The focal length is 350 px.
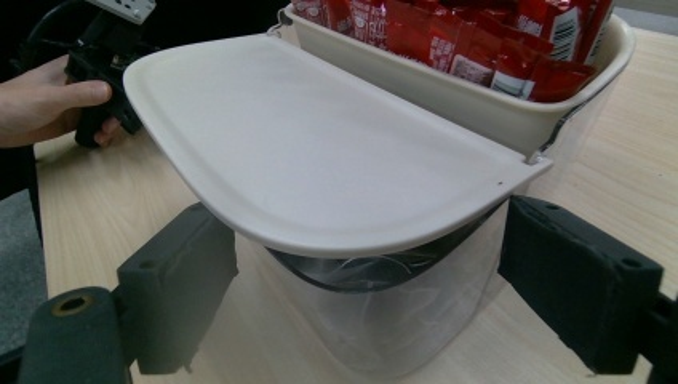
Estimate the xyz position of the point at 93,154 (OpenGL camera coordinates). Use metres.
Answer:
(-0.264, 0.040, -0.372)

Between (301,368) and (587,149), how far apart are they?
266 millimetres

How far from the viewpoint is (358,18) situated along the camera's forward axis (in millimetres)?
151

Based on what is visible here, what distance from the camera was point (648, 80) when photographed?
318 mm

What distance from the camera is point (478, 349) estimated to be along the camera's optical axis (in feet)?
0.61

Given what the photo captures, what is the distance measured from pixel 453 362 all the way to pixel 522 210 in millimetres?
132

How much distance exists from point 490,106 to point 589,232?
5.4 cm

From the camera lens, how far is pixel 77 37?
0.30 m

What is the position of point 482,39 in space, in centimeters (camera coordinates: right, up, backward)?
(4.5, 4.8, -10.9)

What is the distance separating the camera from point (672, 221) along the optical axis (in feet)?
0.72

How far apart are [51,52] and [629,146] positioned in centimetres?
49.0

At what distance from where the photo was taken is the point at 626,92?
0.31 m

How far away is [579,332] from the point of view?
0.239 ft

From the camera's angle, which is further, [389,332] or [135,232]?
[135,232]

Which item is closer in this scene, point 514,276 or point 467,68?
point 514,276

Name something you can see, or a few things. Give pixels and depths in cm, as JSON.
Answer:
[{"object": "cream tray", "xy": [480, 100], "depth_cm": 11.5}]

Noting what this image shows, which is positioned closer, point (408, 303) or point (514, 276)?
point (514, 276)

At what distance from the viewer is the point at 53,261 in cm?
27.5
